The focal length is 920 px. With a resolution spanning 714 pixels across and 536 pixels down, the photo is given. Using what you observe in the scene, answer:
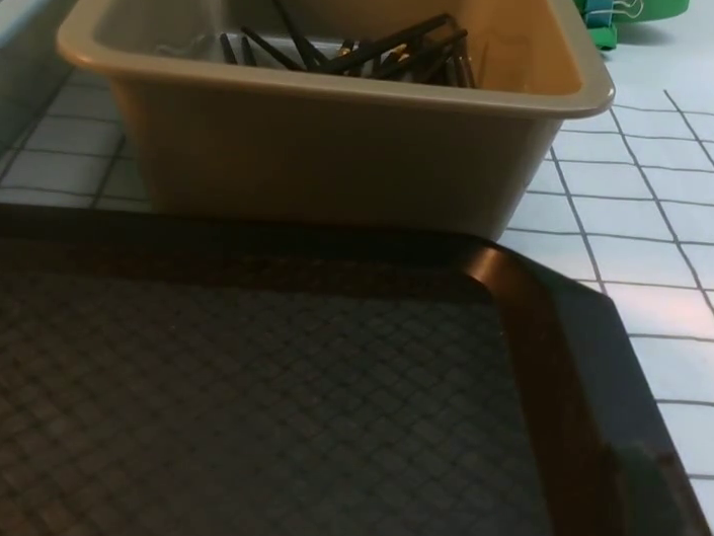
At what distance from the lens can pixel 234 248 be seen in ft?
1.347

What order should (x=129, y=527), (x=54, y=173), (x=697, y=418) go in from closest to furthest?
(x=129, y=527) → (x=697, y=418) → (x=54, y=173)

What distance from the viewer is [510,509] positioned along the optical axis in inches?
11.79

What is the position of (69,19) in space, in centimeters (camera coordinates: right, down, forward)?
(-12.1, -10.5, 39.7)

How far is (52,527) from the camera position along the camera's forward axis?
0.927 ft

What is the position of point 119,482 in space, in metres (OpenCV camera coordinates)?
(-0.076, 0.068, 0.298)

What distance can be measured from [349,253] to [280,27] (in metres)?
0.279

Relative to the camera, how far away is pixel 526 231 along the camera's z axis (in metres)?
0.465

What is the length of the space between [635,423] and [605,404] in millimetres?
12

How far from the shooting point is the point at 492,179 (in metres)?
0.405

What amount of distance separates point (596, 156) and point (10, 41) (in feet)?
1.062

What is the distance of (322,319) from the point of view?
1.239 ft

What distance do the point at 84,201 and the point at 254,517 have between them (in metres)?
0.216

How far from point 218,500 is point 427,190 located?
6.92 inches

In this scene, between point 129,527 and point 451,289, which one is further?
point 451,289

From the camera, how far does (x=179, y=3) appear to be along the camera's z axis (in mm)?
537

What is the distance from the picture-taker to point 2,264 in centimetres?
39.3

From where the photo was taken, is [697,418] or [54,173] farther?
[54,173]

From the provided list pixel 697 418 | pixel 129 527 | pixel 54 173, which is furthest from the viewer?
pixel 54 173

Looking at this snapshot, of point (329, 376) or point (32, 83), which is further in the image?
point (32, 83)

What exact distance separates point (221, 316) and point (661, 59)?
45.9 centimetres

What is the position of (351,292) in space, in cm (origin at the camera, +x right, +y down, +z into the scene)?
(-0.2, 1.0, 39.5)

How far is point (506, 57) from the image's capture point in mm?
538
